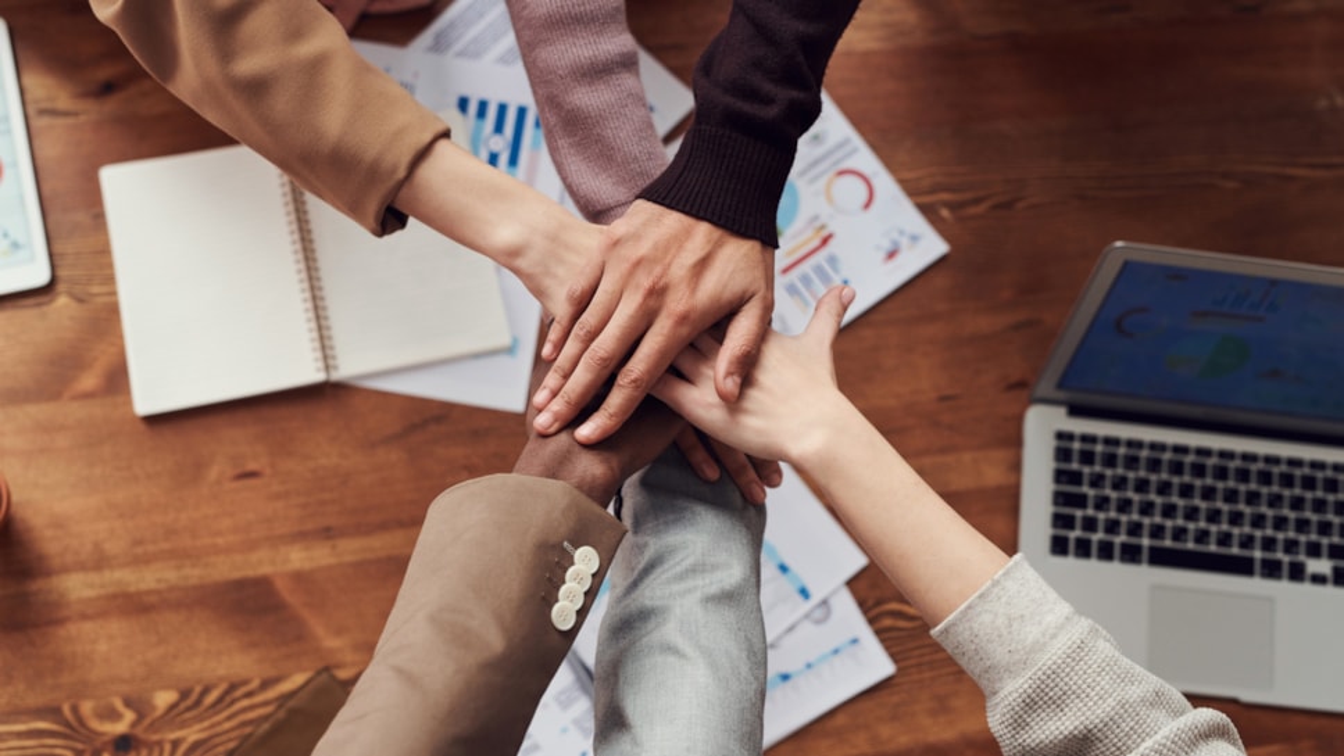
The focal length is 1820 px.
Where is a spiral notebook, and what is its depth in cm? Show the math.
Position in the image: (276, 285)
Endpoints: (113, 257), (507, 323)
Apparent size = sqrt((507 - 113)^2 + (323 - 257)^2) = 399 px
True size ≈ 31.2 cm
Distance from the camera = focal length * true size / apparent size = 1820 * 31.2 / 399 = 142.3 cm
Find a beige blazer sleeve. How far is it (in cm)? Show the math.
Position in the image: (475, 622)
Endpoints: (389, 752), (564, 483)
Apparent size = sqrt((564 - 389)^2 + (752 - 483)^2) = 321 px
True size ≈ 19.6 cm
Distance from the camera = focal length * true size / apparent size = 1820 * 19.6 / 321 = 111.1 cm
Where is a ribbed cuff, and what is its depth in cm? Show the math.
Position in the image: (725, 182)
Endpoints: (664, 171), (779, 196)
Apparent size = sqrt((779 - 664)^2 + (196 - 171)^2) = 118 px
True size ≈ 8.3 cm
Distance from the camera = focal length * true size / apparent size = 1820 * 8.3 / 118 = 128.0 cm
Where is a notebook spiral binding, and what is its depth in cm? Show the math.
Position in the image: (310, 278)
Endpoints: (286, 176), (329, 375)
Apparent size = sqrt((329 - 286)^2 + (375 - 176)^2) = 204 px
True size ≈ 15.9 cm
Distance from the camera = focal length * true size / apparent size = 1820 * 15.9 / 204 = 141.9 cm
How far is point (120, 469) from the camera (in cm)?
140.0
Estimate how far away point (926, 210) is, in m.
1.473
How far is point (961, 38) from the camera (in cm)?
150.7
